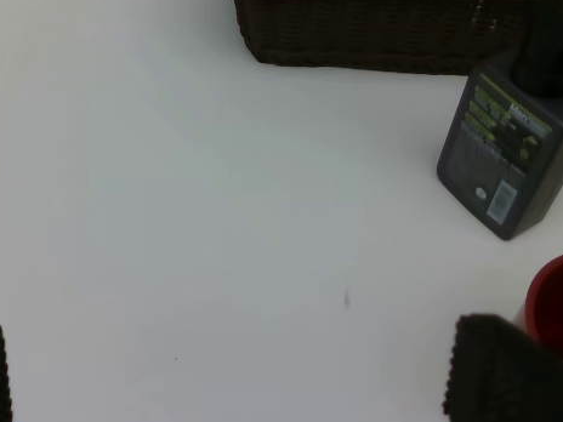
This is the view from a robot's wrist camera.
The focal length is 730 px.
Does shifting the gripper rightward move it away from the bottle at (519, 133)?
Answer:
Nope.
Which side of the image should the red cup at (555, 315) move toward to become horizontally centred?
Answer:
Left.
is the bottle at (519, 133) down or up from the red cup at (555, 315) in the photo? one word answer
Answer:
Up.
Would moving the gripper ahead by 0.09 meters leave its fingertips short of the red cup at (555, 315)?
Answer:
Yep.
